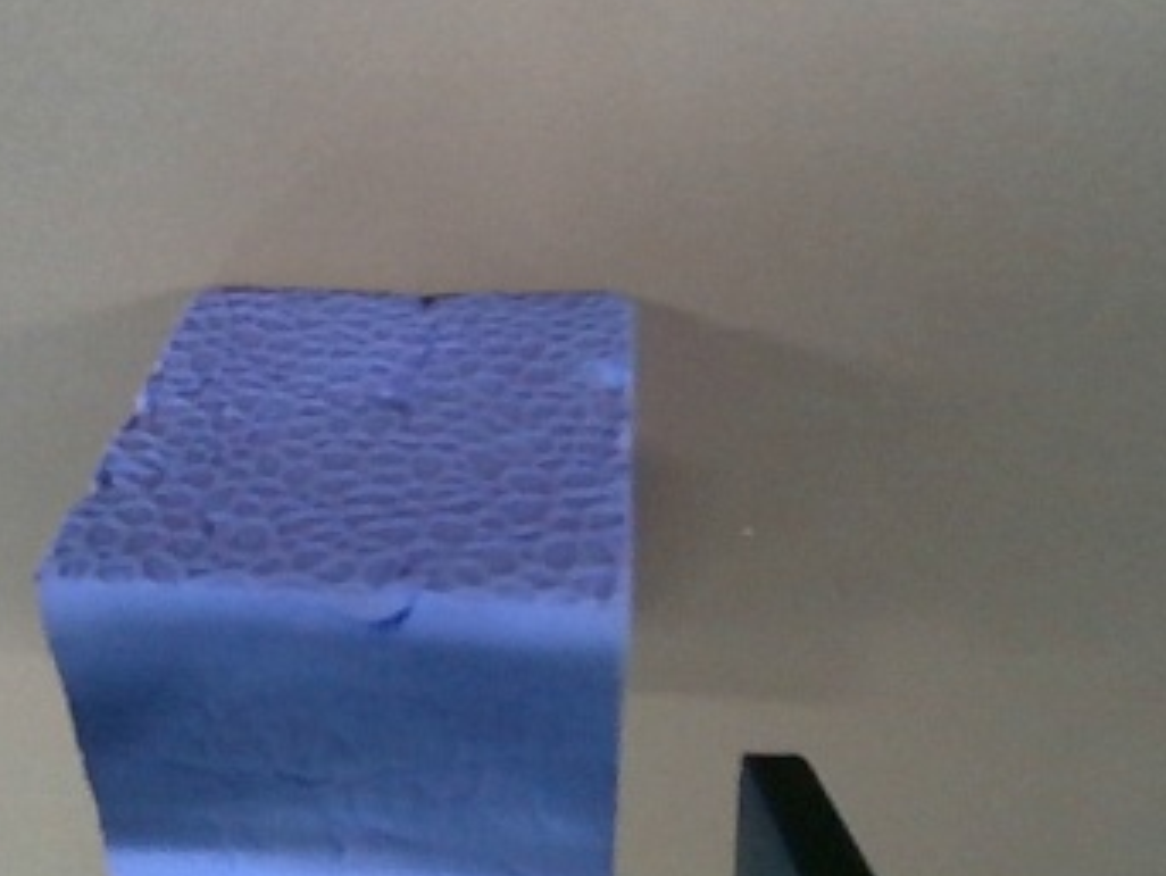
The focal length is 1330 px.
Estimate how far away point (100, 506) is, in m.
0.140
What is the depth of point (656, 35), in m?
0.153
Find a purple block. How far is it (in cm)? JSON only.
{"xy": [335, 587], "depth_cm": 12.8}
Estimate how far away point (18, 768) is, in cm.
23.9
